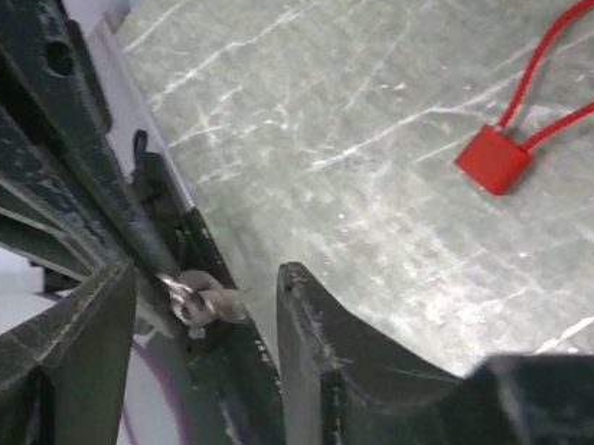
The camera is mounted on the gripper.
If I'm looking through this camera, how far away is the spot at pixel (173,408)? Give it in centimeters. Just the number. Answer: 56.2
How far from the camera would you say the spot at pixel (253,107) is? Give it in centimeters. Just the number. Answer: 53.7
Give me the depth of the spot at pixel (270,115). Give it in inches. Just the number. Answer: 20.6
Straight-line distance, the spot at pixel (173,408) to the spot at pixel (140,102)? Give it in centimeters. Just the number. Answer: 30.5
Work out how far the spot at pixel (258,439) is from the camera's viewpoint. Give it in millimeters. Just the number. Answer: 501
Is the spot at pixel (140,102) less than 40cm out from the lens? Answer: No.
